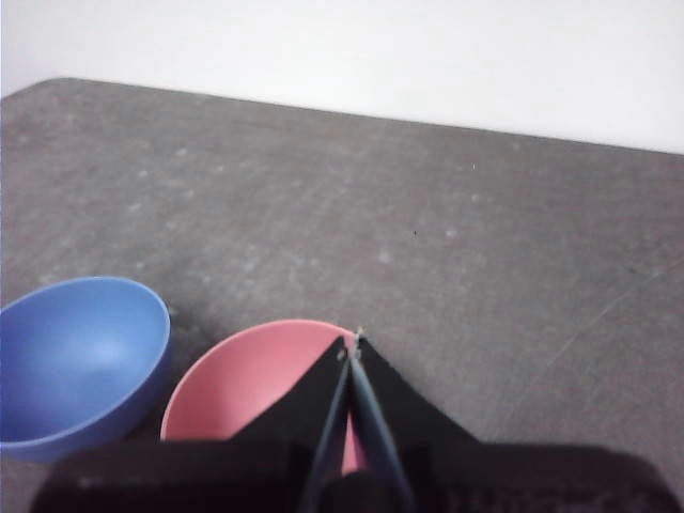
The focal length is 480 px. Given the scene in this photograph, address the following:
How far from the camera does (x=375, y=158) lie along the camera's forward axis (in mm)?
681

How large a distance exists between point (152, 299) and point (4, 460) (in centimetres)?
15.5

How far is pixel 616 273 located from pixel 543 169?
20.7 centimetres

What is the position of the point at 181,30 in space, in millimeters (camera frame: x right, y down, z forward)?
(-280, -372, 801)

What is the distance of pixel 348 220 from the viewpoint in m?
0.570

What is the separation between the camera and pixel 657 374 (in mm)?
403

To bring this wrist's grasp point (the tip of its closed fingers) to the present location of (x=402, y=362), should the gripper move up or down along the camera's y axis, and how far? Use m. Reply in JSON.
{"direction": "down", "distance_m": 0.067}

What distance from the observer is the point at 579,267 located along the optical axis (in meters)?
0.502

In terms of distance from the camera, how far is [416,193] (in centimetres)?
61.3

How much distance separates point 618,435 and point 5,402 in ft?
1.484

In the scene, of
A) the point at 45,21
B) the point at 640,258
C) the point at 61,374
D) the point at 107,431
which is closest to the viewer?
the point at 107,431

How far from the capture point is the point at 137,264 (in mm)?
514

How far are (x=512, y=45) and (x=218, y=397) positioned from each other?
0.597m

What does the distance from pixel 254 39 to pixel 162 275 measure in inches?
18.04

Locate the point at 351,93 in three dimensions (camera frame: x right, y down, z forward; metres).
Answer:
(0.001, -0.262, 0.782)

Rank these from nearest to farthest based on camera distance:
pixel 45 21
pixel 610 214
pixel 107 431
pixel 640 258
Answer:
pixel 107 431
pixel 640 258
pixel 610 214
pixel 45 21

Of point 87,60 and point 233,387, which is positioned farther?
point 87,60

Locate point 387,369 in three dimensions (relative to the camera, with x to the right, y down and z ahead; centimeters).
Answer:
(0.8, 2.6, 10.9)

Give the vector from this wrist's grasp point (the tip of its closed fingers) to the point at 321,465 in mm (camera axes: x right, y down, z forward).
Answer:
(-5, 11, -50)

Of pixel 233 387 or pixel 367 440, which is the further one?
pixel 233 387

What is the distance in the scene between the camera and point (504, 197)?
604 mm

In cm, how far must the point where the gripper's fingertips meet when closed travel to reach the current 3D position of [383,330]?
31.4

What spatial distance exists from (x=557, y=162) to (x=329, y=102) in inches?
14.58

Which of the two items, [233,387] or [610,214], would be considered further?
[610,214]

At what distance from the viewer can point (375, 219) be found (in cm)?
57.2

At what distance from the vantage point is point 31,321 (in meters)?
0.379

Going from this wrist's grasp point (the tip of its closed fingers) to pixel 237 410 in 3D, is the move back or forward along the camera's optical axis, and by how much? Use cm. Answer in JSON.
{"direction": "forward", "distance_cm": 22.0}
